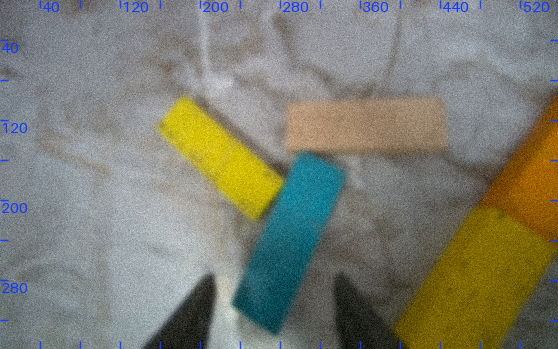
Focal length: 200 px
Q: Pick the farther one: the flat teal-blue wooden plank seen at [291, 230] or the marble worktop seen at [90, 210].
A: the marble worktop
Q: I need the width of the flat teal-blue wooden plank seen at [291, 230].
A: about 1 inch
